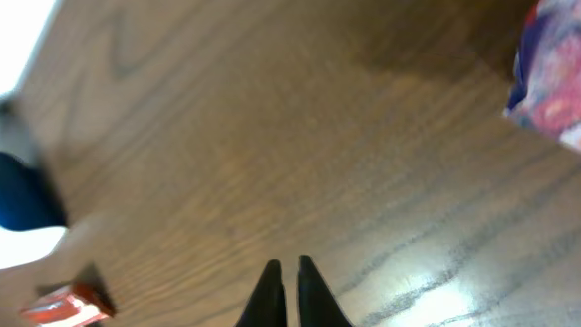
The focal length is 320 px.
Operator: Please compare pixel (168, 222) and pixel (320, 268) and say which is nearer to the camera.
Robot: pixel (320, 268)
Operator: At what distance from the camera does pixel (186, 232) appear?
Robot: 24.7 centimetres
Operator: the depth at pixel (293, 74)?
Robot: 18.0 centimetres
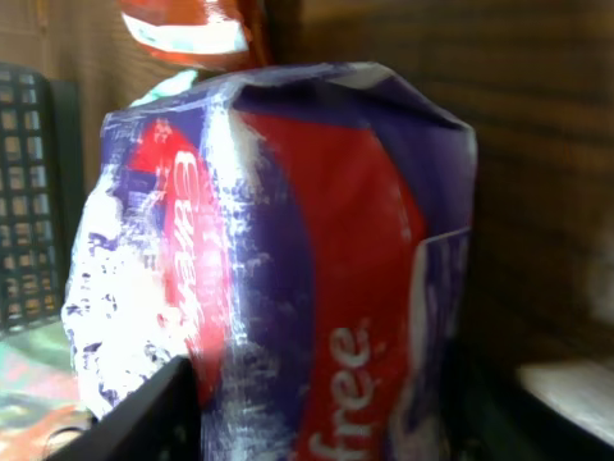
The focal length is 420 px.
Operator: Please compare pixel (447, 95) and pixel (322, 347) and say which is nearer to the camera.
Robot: pixel (322, 347)
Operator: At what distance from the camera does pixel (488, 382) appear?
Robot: 7.1 centimetres
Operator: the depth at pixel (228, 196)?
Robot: 6.2 centimetres
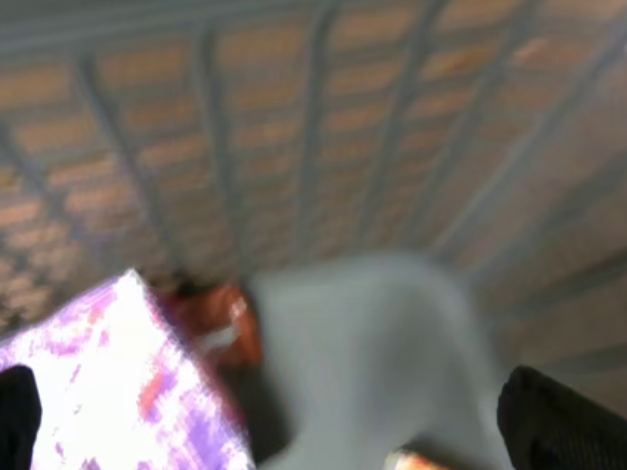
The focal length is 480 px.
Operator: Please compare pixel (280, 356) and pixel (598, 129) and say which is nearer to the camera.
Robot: pixel (598, 129)
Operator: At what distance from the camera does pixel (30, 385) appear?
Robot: 8.9 centimetres
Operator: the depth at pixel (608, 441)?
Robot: 7.2 centimetres
